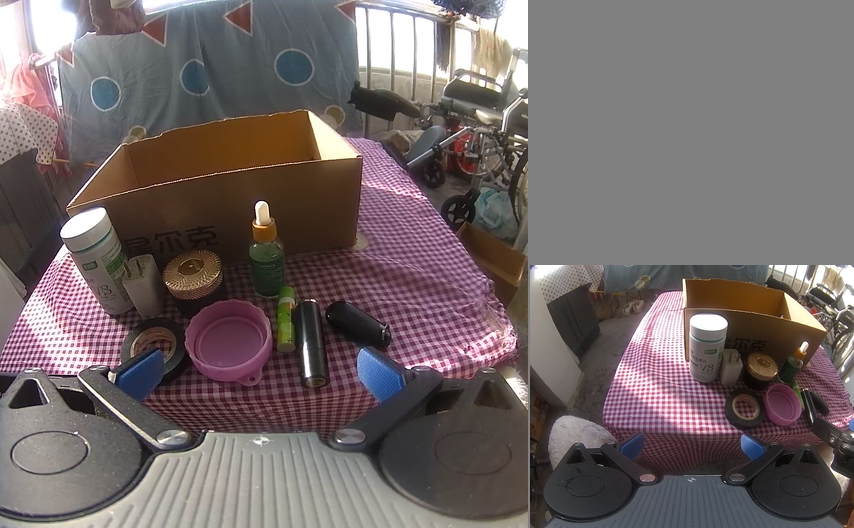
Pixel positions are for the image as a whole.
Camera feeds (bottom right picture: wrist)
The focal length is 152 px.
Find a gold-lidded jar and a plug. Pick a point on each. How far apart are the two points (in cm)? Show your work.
Gold-lidded jar: at (762, 370), depth ≈ 21.3 cm
Plug: at (730, 368), depth ≈ 21.4 cm
Offset across the image ≈ 5.1 cm
Depth offset = 21.4 − 21.3 = 0.1 cm
Straight-line distance = √(offset across the image² + depth offset²) = √(5.1² + 0.1²) = 5.1 cm
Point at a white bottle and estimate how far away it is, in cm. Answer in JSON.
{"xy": [707, 348], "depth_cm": 18.6}
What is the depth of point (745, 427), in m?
0.198
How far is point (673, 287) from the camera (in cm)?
123.4
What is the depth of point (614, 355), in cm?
92.9
